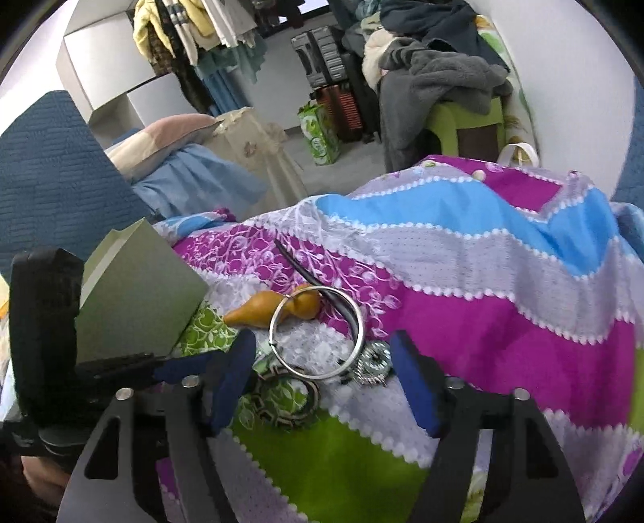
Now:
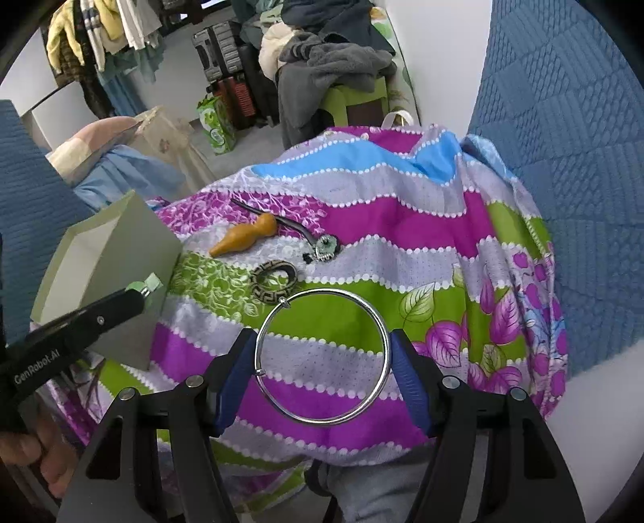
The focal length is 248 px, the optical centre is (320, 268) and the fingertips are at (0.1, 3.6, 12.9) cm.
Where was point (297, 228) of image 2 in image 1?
[348, 317]
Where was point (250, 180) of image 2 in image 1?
[304, 221]
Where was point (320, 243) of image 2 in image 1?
[366, 356]
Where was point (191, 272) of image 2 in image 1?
[198, 336]
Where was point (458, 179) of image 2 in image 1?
[606, 279]
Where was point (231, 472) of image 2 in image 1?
out of view
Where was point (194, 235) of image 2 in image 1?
[221, 281]
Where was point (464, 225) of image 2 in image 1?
[593, 362]
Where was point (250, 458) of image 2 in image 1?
out of view
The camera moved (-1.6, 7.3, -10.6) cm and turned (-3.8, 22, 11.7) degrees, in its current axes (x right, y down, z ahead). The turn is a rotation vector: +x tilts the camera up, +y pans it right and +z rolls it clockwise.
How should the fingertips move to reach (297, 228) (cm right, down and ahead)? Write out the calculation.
Same point in image 1: (348, 317)
Lens distortion: small
Without the rotation = (348, 317) rotated by (3.8, -22, -11.7) degrees = (260, 304)
Disparity in y = 304 - 228 = 76 px
Pixels from centre = 304 - 268 = 36 px
Depth = (focal length · move down - pixels from centre · move ahead) / disparity = (248 · 7.3 - 36 · (-10.6)) / 76 = (1810.4 - (-381.6)) / 76 = 2192 / 76 = 28.8 cm
Right of the camera = (x - centre x) · depth / focal length = (297 - 320) · 28.8 / 248 = -2.7 cm
Down from the camera = (y - centre y) · depth / focal length = (228 - 268) · 28.8 / 248 = -4.6 cm
From the fingertips = (right, down, depth) - fingertips = (-2.7, -4.6, 28.8) - (0.1, 3.6, 12.9) = (-2.8, -8.2, 15.9) cm
If I closed now, would that point be between the fingertips? no
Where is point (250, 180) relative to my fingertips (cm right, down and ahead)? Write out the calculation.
Same point in image 1: (304, 221)
Lens distortion: too large to triangulate
Depth ≈ 31.8 cm
Right of the camera ≈ -9.6 cm
Down from the camera ≈ -12.2 cm
From the fingertips = (right, down, depth) - fingertips = (-9.6, -12.2, 31.8) - (0.1, 3.6, 12.9) = (-9.7, -15.8, 18.9) cm
If I closed now, would that point be between the fingertips? no
